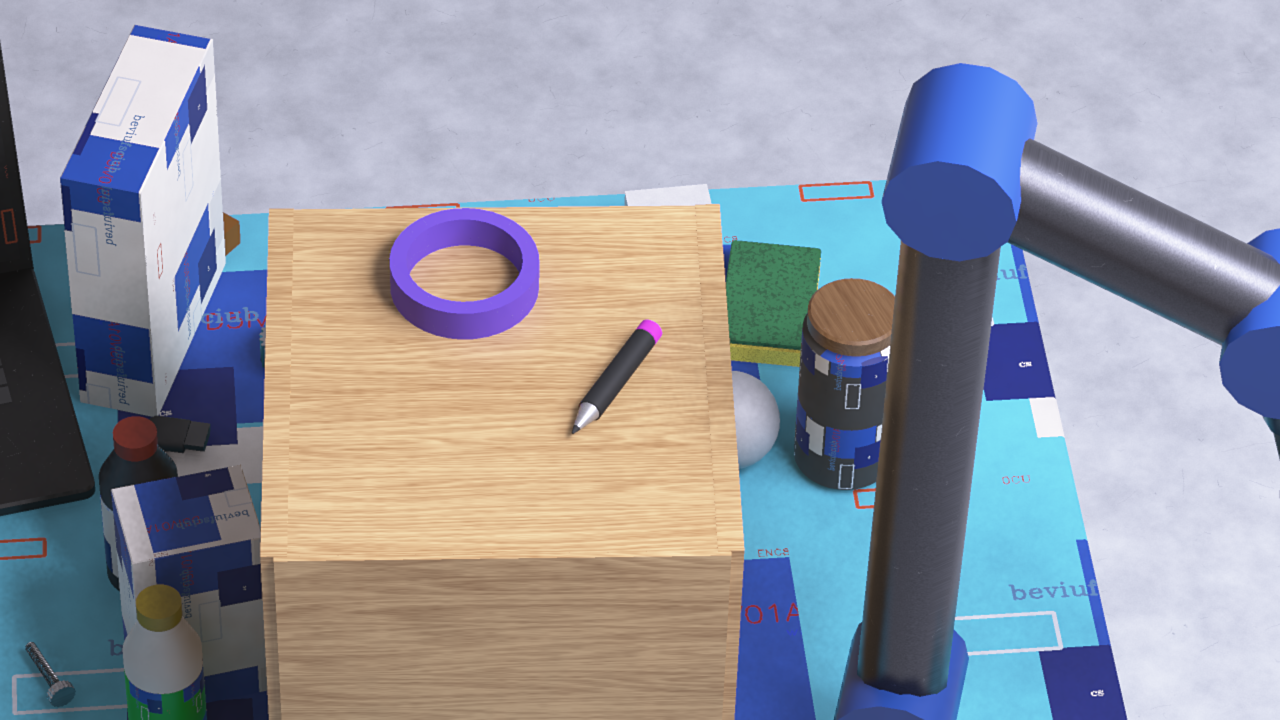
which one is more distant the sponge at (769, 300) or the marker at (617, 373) the sponge
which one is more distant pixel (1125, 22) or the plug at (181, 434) pixel (1125, 22)
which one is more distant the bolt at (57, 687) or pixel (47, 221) pixel (47, 221)
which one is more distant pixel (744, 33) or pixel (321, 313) pixel (744, 33)
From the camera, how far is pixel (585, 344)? approx. 3.01 meters
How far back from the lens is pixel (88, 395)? approx. 3.38 meters
